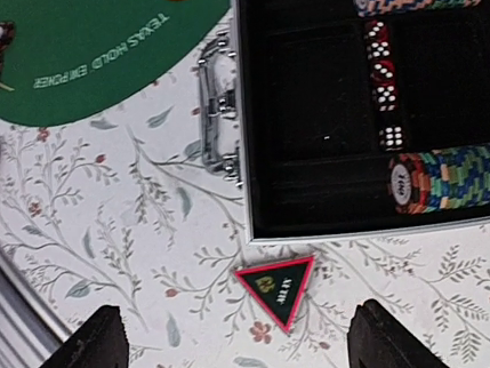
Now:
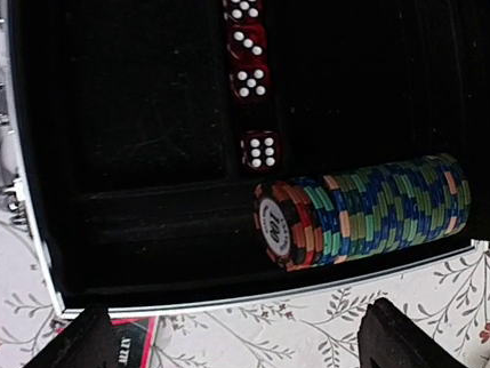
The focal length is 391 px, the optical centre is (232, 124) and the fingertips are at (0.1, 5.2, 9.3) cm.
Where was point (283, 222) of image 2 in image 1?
[406, 175]
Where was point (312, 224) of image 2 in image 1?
[423, 172]
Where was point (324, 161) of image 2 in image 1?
[433, 145]
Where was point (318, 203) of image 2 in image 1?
[427, 160]
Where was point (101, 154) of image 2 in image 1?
[291, 143]
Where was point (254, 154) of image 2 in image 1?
[388, 137]
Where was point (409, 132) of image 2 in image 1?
out of view
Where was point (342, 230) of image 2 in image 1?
[442, 176]
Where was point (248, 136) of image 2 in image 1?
[384, 126]
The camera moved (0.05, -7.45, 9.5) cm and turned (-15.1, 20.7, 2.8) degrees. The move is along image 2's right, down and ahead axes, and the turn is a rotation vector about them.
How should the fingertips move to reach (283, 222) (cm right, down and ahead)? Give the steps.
Match in image 1: (406, 175)
Lens distortion: noticeable, but triangulation still works here
Without the rotation = (406, 175) rotated by (15.1, -20.7, -2.8) degrees = (254, 66)
Parallax in y = 66 - 222 = -156 px
Pixels from centre = 66 - 124 = -58 px
Depth = (focal length × move down - pixels from centre × move ahead) / parallax = (391 × (-7.45) - (-58) × 9.5) / (-156) = (-2912.95 - (-551)) / (-156) = -2361.95 / (-156) = 15.1 cm
Right of the camera = (x - centre x) × depth / focal length = (283 - 232) × 15.1 / 391 = 2.0 cm
Down from the camera = (y - centre y) × depth / focal length = (222 - 124) × 15.1 / 391 = 3.8 cm
Offset = (right, down, depth) - fingertips = (2.0, 3.8, 15.1) - (0.1, 5.2, 9.3) = (1.9, -1.4, 5.8) cm
Is that point where the fingertips would close? no
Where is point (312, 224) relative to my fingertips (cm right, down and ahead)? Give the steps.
Match in image 1: (423, 172)
Lens distortion: noticeable, but triangulation still works here
Without the rotation = (423, 172) rotated by (15.1, -20.7, -2.8) degrees = (268, 62)
Parallax in y = 62 - 224 = -162 px
Pixels from centre = 62 - 124 = -62 px
Depth = (focal length × move down - pixels from centre × move ahead) / parallax = (391 × (-7.45) - (-62) × 9.5) / (-162) = (-2912.95 - (-589)) / (-162) = -2323.95 / (-162) = 14.3 cm
Right of the camera ≈ 3.0 cm
Down from the camera ≈ 3.8 cm
Offset = (right, down, depth) - fingertips = (3.0, 3.8, 14.3) - (0.1, 5.2, 9.3) = (2.9, -1.4, 5.0) cm
Is that point where the fingertips would close? no
